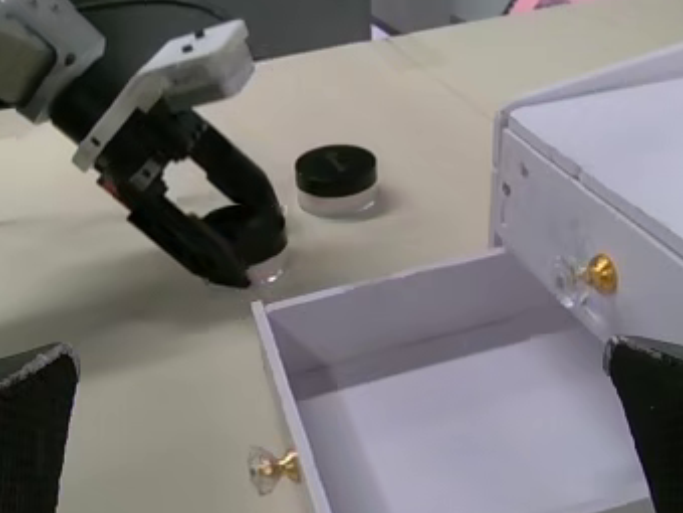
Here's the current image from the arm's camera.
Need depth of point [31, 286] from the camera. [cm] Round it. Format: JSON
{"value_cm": 45}
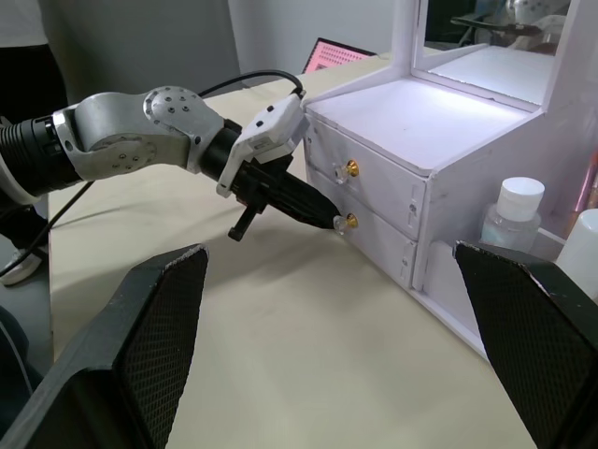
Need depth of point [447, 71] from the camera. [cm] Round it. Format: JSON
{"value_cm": 38}
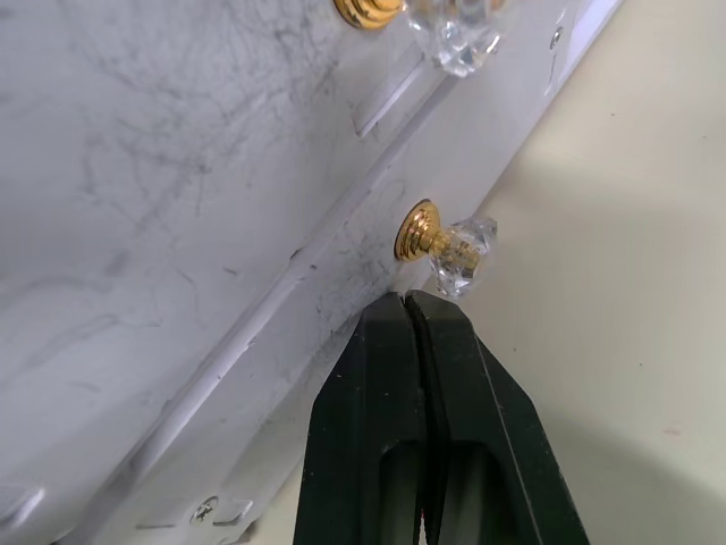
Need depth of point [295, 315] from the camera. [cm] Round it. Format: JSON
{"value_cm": 7}
